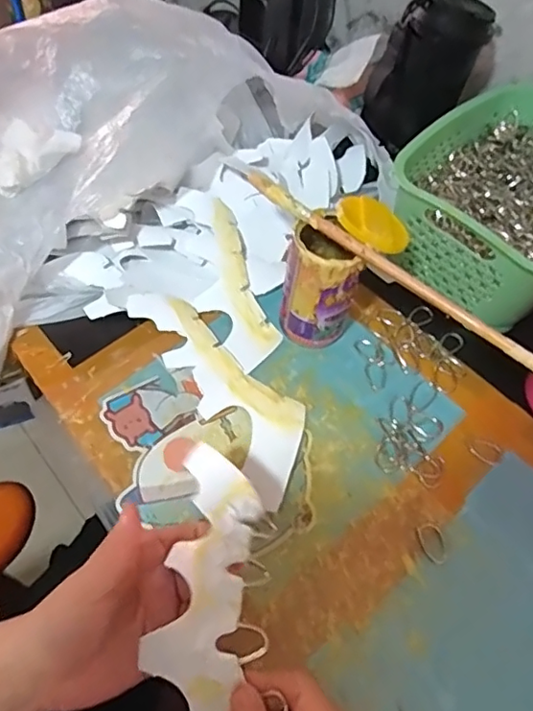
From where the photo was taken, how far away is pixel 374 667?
0.416 meters

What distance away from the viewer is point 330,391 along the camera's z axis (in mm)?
523

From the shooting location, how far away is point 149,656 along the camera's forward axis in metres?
0.318

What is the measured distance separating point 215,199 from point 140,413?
24.0cm

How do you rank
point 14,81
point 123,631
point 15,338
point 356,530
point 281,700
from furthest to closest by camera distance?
1. point 14,81
2. point 15,338
3. point 356,530
4. point 123,631
5. point 281,700

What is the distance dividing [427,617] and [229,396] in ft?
0.721

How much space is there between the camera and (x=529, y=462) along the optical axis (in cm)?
50.2

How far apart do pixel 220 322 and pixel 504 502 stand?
0.284 metres

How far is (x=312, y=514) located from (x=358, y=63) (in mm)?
525

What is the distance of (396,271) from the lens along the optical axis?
441 mm

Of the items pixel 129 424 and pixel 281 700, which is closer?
pixel 281 700

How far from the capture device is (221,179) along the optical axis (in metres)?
0.609

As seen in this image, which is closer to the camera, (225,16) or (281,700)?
(281,700)

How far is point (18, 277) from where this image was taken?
495mm

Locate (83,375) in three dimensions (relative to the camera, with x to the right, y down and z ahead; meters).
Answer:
(-0.166, 0.018, 0.509)

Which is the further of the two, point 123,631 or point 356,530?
point 356,530

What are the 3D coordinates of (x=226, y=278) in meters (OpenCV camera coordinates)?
(-0.040, -0.077, 0.559)

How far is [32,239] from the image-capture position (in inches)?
19.99

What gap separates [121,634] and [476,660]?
246 millimetres

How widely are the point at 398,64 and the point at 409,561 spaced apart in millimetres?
483

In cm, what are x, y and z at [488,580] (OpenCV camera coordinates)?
(16.1, 16.2, 44.7)

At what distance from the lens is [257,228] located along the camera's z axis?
0.590 meters

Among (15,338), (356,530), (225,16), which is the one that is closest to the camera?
(356,530)
